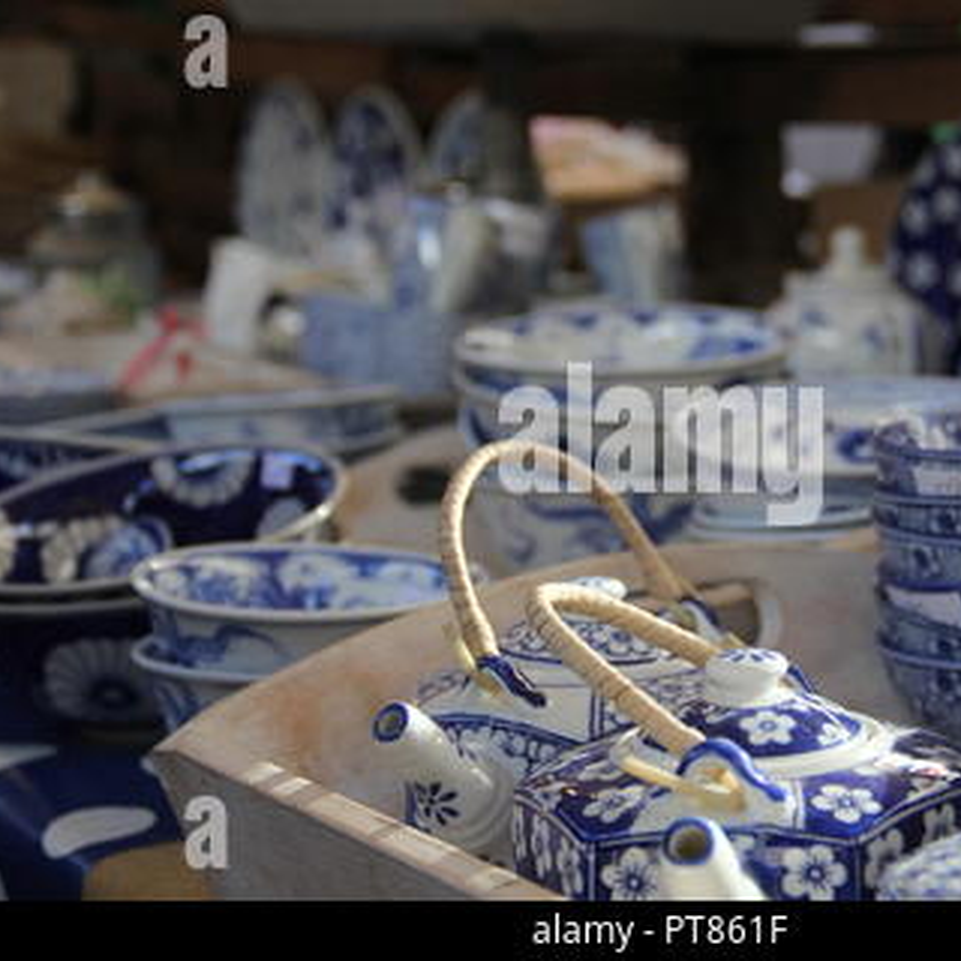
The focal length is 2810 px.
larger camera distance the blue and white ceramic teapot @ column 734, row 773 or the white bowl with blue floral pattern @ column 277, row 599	white bowl with blue floral pattern
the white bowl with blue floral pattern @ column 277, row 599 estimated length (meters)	0.14
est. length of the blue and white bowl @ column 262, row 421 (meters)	0.21
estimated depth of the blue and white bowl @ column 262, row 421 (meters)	1.69
